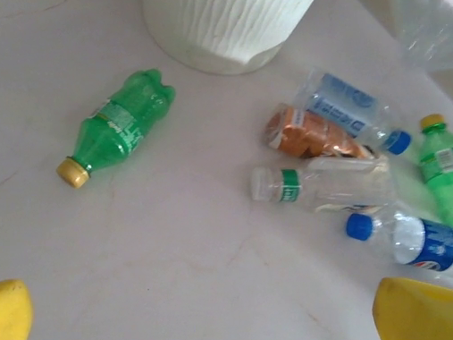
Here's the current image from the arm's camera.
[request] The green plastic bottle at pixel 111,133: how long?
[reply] ~151 millimeters
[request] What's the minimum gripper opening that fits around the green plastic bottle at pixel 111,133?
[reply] ~56 millimeters
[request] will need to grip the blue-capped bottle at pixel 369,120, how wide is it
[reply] ~57 millimeters
